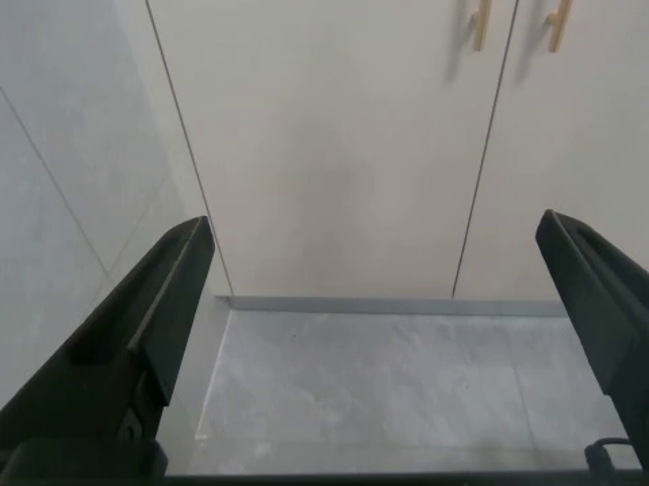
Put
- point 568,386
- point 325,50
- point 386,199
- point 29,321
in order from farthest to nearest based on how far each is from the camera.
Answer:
point 568,386 → point 386,199 → point 325,50 → point 29,321

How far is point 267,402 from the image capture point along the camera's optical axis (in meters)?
0.719

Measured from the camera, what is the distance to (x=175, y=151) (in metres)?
0.561

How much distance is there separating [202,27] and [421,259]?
1.342 feet

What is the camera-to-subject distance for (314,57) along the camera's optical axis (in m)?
0.465

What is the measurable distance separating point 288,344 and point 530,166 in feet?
1.580

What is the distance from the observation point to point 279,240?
644 mm

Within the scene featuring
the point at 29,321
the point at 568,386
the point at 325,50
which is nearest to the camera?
the point at 29,321

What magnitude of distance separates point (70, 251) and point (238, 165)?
21.7cm

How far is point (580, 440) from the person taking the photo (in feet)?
2.162

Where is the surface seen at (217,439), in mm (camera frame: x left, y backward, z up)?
(165, -687, -303)

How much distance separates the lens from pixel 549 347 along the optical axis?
750 mm

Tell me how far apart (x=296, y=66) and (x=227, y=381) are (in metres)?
0.516

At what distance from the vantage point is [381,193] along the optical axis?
575 millimetres

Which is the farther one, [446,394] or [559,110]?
[446,394]

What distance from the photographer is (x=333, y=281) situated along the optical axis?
0.691 m

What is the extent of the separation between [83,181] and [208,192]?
17.5 centimetres

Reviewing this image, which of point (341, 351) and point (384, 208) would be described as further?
point (341, 351)

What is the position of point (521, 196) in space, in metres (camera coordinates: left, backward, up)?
(-0.254, -0.563, 0.061)

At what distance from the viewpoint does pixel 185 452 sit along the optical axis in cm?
65.6

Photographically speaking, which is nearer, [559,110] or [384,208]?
[559,110]

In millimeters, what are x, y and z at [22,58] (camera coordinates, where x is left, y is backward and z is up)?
(239, -362, 146)

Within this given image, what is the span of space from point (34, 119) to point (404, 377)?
608mm
